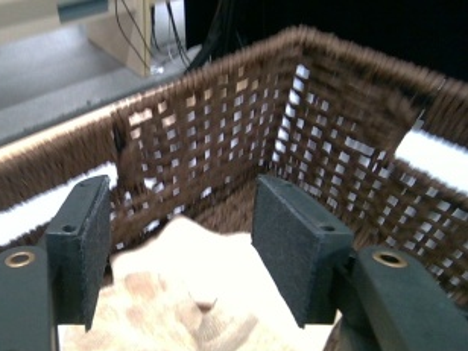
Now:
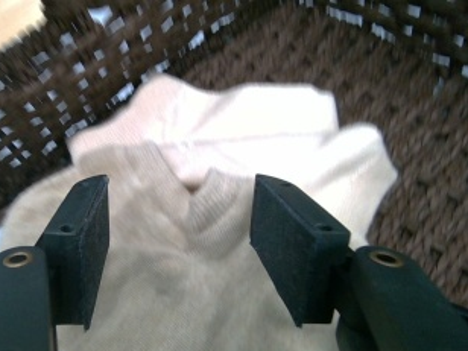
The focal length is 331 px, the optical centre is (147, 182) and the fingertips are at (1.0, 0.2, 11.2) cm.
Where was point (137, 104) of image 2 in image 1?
[163, 235]
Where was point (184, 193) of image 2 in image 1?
[198, 311]
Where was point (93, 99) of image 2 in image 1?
[131, 226]
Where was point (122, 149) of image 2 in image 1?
[156, 274]
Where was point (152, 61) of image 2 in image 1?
[176, 203]
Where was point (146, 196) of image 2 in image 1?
[171, 310]
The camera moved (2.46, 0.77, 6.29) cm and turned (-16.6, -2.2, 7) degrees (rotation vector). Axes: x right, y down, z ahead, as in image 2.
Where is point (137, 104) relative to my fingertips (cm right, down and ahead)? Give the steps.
Match in image 1: (163, 235)
Lens distortion: small
Without the rotation = (163, 235) rotated by (16.6, 2.2, -7) degrees = (176, 136)
Parallax in x = 176 - 137 = 39 px
Pixels from centre = 176 - 147 = 29 px
Depth = (focal length * move right - pixels from centre * move ahead) / parallax = (331 * 2.46 - 29 * 6.29) / 39 = (814.26 - 182.41) / 39 = 631.85 / 39 = 16.2 cm
Right of the camera = (x - centre x) * depth / focal length = (137 - 147) * 16.2 / 331 = -0.5 cm
Down from the camera = (y - centre y) * depth / focal length = (104 - 182) * 16.2 / 331 = -3.8 cm
Offset = (right, down, depth) - fingertips = (-0.5, -3.8, 16.2) - (1.0, 0.2, 11.2) = (-1.5, -4.0, 5.0) cm
Would closing now pinch that exact spot? no
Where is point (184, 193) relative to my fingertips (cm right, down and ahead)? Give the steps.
Match in image 1: (198, 311)
Lens distortion: small
Without the rotation = (198, 311) rotated by (16.6, 2.2, -7) degrees = (216, 203)
Parallax in x = 216 - 184 = 32 px
Pixels from centre = 216 - 147 = 69 px
Depth = (focal length * move right - pixels from centre * move ahead) / parallax = (331 * 2.46 - 69 * 6.29) / 32 = (814.26 - 434.01) / 32 = 380.25 / 32 = 11.9 cm
Right of the camera = (x - centre x) * depth / focal length = (184 - 147) * 11.9 / 331 = 1.3 cm
Down from the camera = (y - centre y) * depth / focal length = (193 - 182) * 11.9 / 331 = 0.4 cm
Offset = (right, down, depth) - fingertips = (1.3, 0.4, 11.9) - (1.0, 0.2, 11.2) = (0.3, 0.2, 0.7) cm
Would closing now pinch that exact spot? maybe
